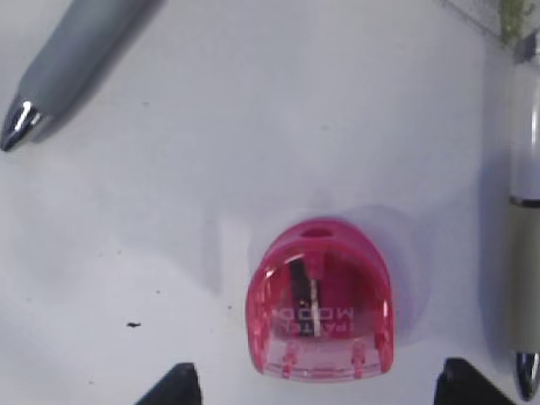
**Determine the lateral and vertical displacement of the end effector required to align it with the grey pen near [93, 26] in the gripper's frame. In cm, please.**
left 4.8 centimeters / up 6.7 centimeters

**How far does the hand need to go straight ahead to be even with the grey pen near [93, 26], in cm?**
4.0 centimeters

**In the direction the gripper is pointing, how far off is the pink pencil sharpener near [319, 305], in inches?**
0.9 inches

